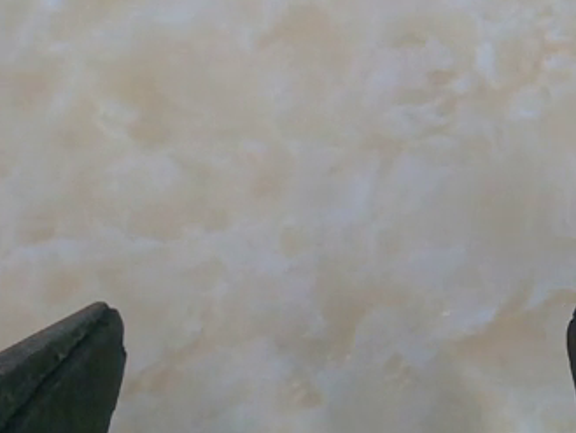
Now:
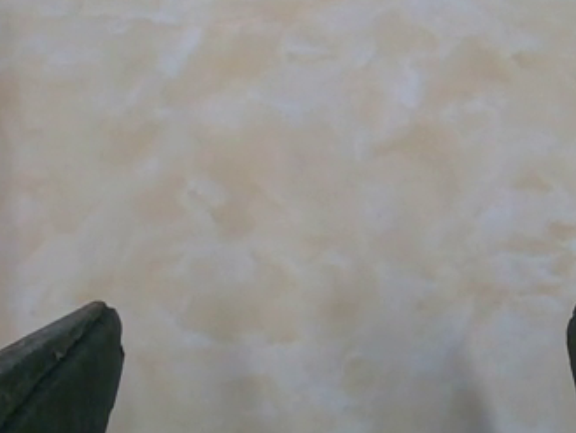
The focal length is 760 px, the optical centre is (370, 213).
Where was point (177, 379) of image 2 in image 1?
[137, 280]
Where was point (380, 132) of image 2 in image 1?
[263, 22]
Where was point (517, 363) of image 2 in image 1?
[425, 198]
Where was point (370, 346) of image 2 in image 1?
[297, 212]
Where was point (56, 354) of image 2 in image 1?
on the gripper
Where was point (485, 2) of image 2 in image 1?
out of view
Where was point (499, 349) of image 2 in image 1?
[408, 189]
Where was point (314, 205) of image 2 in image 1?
[219, 103]
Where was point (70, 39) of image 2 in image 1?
out of view
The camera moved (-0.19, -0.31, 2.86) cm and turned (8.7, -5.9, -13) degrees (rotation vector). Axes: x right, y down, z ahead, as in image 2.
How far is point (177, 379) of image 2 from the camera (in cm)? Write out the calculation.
Match in image 1: (137, 280)
Lens distortion: small
Without the rotation = (137, 280) rotated by (-8.7, 5.9, 13) degrees = (194, 349)
Parallax in y = 349 − 379 = -30 px
Pixels from centre = 349 − 213 = 136 px
Depth = (focal length × move down − pixels from centre × move ahead) / parallax = (760 × (-0.31) − 136 × 2.86) / (-30) = (-235.6 − 388.96) / (-30) = -624.56 / (-30) = 20.8 cm
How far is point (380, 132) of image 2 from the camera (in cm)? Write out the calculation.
Match in image 1: (263, 22)
Lens distortion: small
Without the rotation = (263, 22) rotated by (-8.7, 5.9, 13) degrees = (375, 131)
Parallax in x = 375 − 380 = -5 px, too small to triangulate
Depth ≈ 25.4 cm
